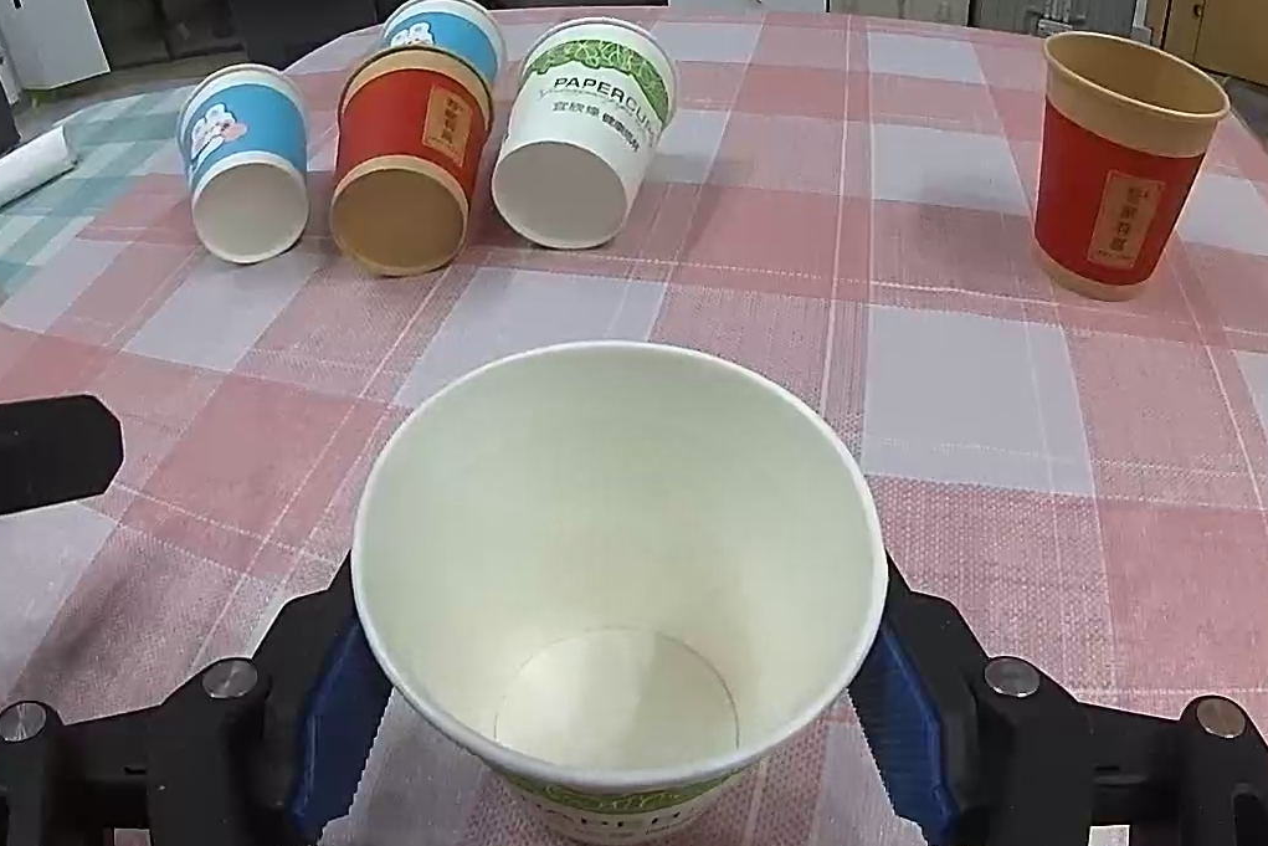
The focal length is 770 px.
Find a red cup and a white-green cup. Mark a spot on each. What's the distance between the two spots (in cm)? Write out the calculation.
Red cup: at (412, 108), depth ≈ 29.3 cm
White-green cup: at (599, 86), depth ≈ 29.1 cm
Gap across the image ≈ 7.6 cm
Depth gap = 29.3 − 29.1 = 0.2 cm
Distance = √(gap across the image² + depth gap²) = √(7.6² + 0.2²) = 7.6 cm
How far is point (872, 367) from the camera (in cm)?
24.1
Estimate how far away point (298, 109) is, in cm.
35.4
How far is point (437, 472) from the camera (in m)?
0.118
